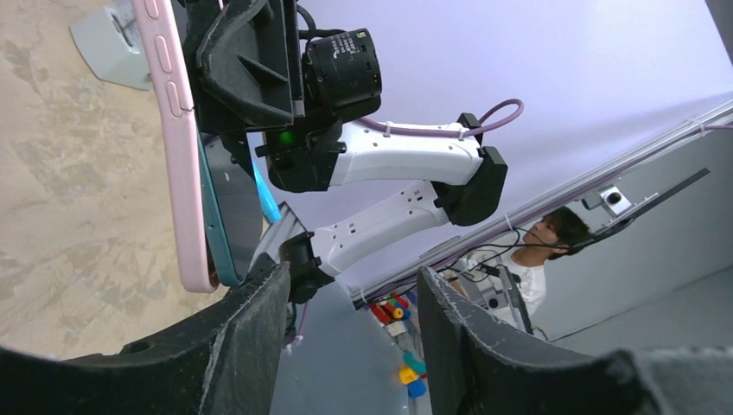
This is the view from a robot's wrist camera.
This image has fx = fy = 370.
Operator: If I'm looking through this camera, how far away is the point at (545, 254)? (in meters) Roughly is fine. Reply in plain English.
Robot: The point at (545, 254) has a depth from the camera of 1.65 meters.
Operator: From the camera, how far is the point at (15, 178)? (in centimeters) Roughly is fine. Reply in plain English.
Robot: The camera is separated from the point at (15, 178) by 38 centimeters.
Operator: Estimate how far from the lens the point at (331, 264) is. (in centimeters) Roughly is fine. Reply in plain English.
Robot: In this image, the depth of the point at (331, 264) is roughly 53 centimeters.
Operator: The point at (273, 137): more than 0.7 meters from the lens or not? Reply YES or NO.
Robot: NO
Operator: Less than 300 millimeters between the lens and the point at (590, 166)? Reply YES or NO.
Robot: NO
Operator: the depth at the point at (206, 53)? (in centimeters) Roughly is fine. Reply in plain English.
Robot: In camera coordinates, the point at (206, 53) has a depth of 14 centimeters.
